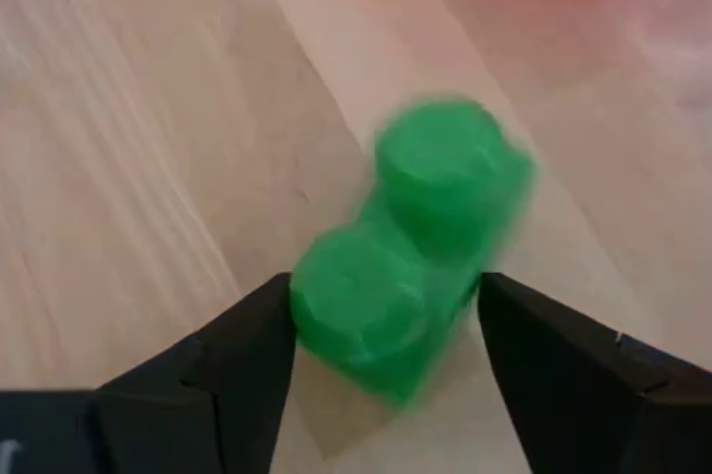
Q: How much space is there between your fingertips and the small green two-stud block at (406, 267)?
A: 2.3 cm.
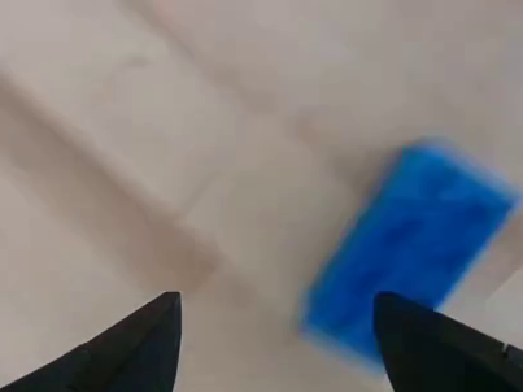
Q: How much space is there between your fingertips and the blue block?
A: 4.1 cm.
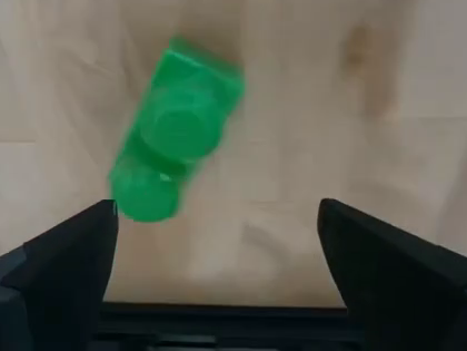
Q: How much space is there between your fingertips and the small green studded brick at (174, 130)?
A: 3.2 cm.
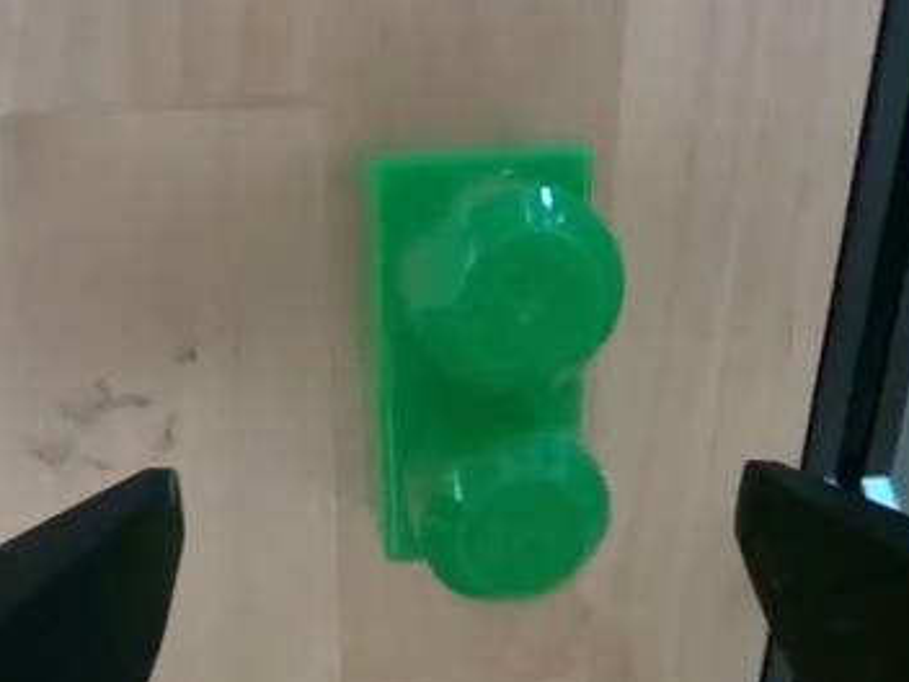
Q: How much space is there between your fingertips and the black frame rail at (874, 280)?
A: 10.7 cm.
